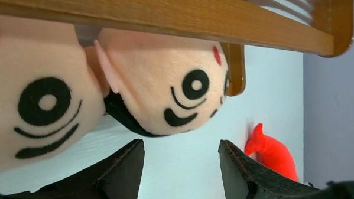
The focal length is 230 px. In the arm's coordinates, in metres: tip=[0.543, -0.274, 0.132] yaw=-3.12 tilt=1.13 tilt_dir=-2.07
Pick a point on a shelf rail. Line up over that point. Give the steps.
Shelf rail: at (178, 10)
Going straight down, the gripper lands at: (101, 136)
Offset right in the picture ≈ -0.048 m, after correcting for the viewing angle (in raw pixels, the point is right of the landing spot)
Offset up in the picture ≈ 0.054 m
Picture right, in the arm's axes = (cos(yaw), sin(yaw)) = (cos(-3.12), sin(-3.12)) = (-1.000, -0.022)
Picture up, in the arm's axes = (-sin(yaw), cos(yaw)) = (0.022, -1.000)
Move = offset right × picture right + offset up × picture up = -0.048 × (-1.000, -0.022) + 0.054 × (0.022, -1.000) = (0.049, -0.053) m
New position = tip + move = (0.543, -0.274) + (0.049, -0.053) = (0.592, -0.327) m
Length of the move = √(0.049² + (-0.053)²) = 0.072 m
Lined up before moving (within 0.02 m)? 0.072 ≥ 0.02, so no
